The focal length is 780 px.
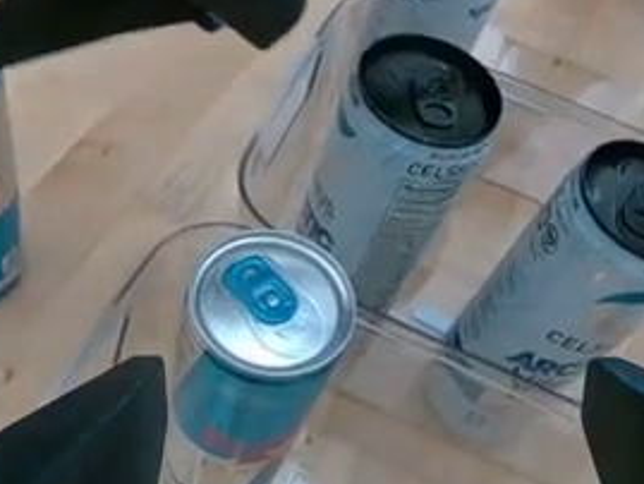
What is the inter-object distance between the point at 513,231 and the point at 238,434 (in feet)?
0.876

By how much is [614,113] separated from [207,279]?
0.412 m

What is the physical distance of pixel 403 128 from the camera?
0.262m

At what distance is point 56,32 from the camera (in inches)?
9.24

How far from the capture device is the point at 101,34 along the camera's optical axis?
9.37 inches

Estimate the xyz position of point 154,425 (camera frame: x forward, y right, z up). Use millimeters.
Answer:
(101, -22, -24)

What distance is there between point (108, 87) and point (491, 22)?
0.290 metres

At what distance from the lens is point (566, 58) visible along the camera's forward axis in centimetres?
57.7

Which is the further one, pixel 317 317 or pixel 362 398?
pixel 362 398

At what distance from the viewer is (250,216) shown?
1.399ft

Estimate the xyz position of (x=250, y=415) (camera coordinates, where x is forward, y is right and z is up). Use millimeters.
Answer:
(240, -22, -54)

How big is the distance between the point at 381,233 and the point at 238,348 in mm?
91

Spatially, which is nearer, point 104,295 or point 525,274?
point 525,274

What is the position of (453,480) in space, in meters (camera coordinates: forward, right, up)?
(0.366, 0.062, -0.113)

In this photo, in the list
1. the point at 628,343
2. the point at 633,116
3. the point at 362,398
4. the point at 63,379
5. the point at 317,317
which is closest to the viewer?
the point at 317,317

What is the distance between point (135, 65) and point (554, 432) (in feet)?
1.040

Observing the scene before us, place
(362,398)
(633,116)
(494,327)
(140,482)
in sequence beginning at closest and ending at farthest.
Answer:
(140,482) → (494,327) → (362,398) → (633,116)

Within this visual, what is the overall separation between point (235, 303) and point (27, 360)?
163 millimetres

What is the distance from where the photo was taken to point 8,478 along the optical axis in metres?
0.070

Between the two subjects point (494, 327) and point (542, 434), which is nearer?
point (494, 327)

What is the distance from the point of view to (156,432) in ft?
0.336

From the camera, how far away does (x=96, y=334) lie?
1.191ft

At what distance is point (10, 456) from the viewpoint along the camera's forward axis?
0.246ft
